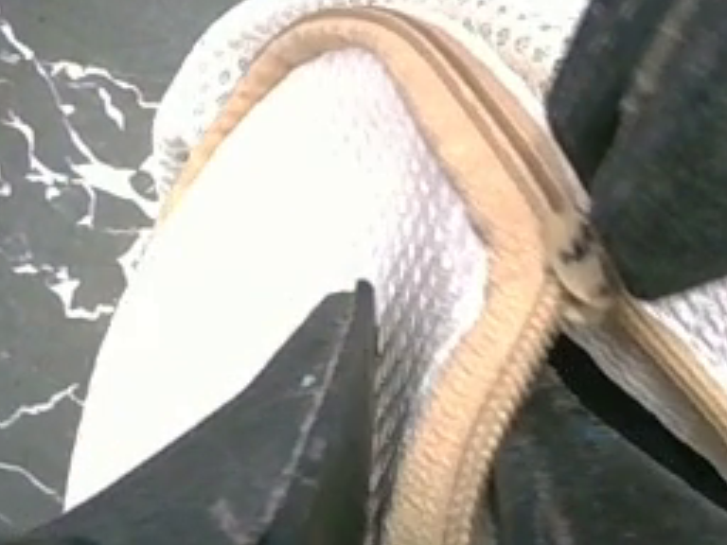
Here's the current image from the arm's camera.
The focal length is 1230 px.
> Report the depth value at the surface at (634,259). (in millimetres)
Its depth is about 98 mm.
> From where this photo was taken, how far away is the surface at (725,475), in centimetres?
12.4 cm from the camera.
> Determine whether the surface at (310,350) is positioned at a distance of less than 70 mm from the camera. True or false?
false
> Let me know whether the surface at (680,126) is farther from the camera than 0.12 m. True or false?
false
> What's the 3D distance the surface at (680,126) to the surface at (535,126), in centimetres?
Close to 3.7 cm.
